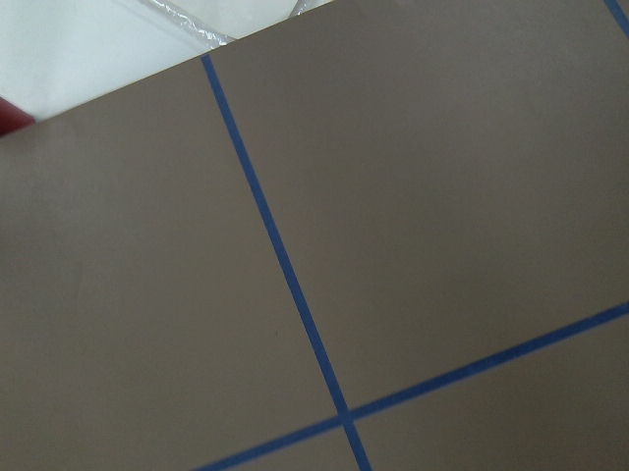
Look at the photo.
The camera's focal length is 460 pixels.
Can you tell how far the spot at pixel (26, 358) is from the camera (inches)? Digits only. -> 17.5
For the log: distance between the spot at pixel (26, 358) and the spot at pixel (9, 316) (inches)? Digits only. -> 1.8
What's the camera depth reading for the spot at pixel (416, 395) (inches)? Digits only. -> 16.1
What's the z-distance of the spot at pixel (401, 421) from the camera (inches)? Digits only. -> 16.0
please estimate depth for the spot at pixel (351, 148)
(in inches) Digits only. -> 17.8
